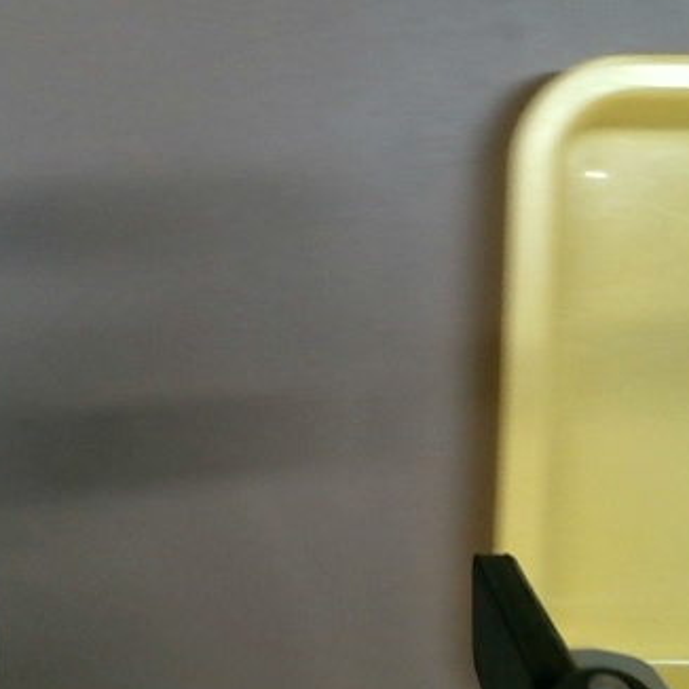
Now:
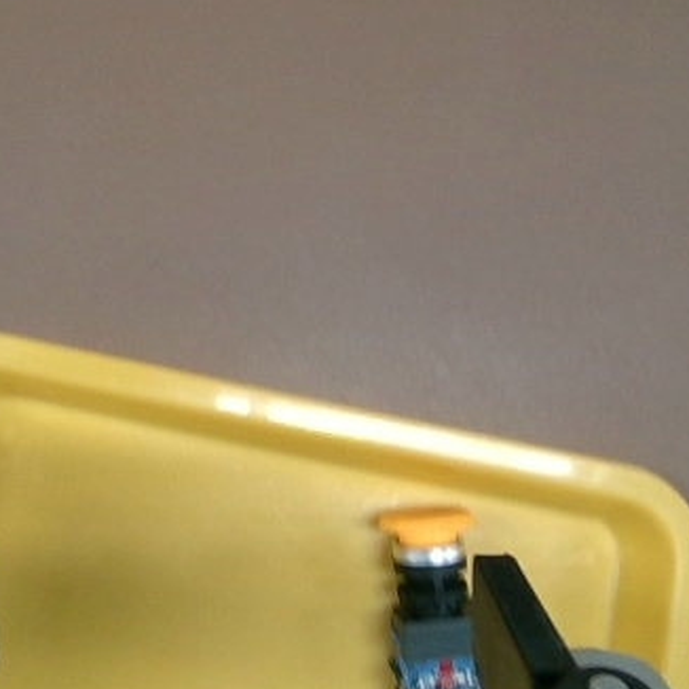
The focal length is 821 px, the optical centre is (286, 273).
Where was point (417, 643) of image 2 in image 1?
out of view
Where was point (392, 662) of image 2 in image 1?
out of view
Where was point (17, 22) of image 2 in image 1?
out of view
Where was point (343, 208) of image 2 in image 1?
out of view
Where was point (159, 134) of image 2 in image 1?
out of view
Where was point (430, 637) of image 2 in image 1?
out of view
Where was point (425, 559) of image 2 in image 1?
out of view
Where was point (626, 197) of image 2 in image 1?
out of view
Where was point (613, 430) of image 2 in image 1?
out of view
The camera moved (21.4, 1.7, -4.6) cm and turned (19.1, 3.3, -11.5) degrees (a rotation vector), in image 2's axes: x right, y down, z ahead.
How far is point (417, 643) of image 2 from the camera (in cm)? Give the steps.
Match in image 1: out of view, so can't triangulate
Estimated depth ~ 31.4 cm
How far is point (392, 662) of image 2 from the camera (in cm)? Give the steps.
Match in image 1: out of view, so can't triangulate
Estimated depth ~ 33.3 cm
